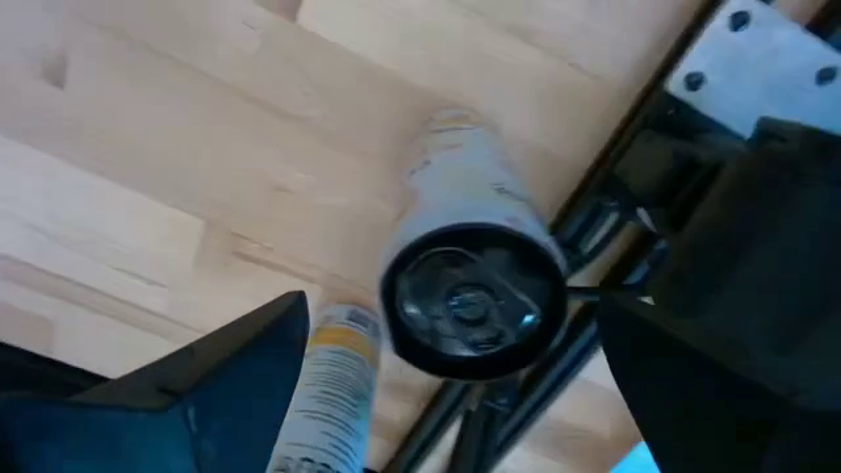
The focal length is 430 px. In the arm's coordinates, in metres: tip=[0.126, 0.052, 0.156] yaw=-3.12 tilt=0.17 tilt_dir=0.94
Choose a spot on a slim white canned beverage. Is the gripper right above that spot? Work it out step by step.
Slim white canned beverage: at (468, 268)
Spot straight below the gripper: (460, 294)
Offset right in the image ~ 0.002 m
Offset up in the image ~ 0.007 m
Image right, in the arm's axes = (cos(yaw), sin(yaw)) = (cos(-3.12), sin(-3.12)) = (-1.000, -0.022)
Image up, in the arm's axes = (-sin(yaw), cos(yaw)) = (0.022, -1.000)
Move = offset right * image right + offset up * image up = 0.002 * (-1.000, -0.022) + 0.007 * (0.022, -1.000) = (-0.002, -0.007) m
New position = tip + move = (0.126, 0.052) + (-0.002, -0.007) = (0.124, 0.045) m
Length of the move = sqrt((-0.002)**2 + (-0.007)**2) = 0.007 m
Lined up (within 0.02 m)? 0.007 < 0.02, so yes
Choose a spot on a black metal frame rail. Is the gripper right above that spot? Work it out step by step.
Black metal frame rail: at (553, 372)
Spot straight below the gripper: (460, 294)
Offset right in the image ~ 0.071 m
Offset up in the image ~ -0.160 m
Image right, in the arm's axes = (cos(yaw), sin(yaw)) = (cos(-3.12), sin(-3.12)) = (-1.000, -0.022)
Image up, in the arm's axes = (-sin(yaw), cos(yaw)) = (0.022, -1.000)
Move = offset right * image right + offset up * image up = 0.071 * (-1.000, -0.022) + (-0.160) * (0.022, -1.000) = (-0.075, 0.158) m
New position = tip + move = (0.126, 0.052) + (-0.075, 0.158) = (0.051, 0.210) m
Length of the move = sqrt((-0.075)**2 + 0.158**2) = 0.175 m
Lined up (within 0.02 m)? 0.175 >= 0.02, so no
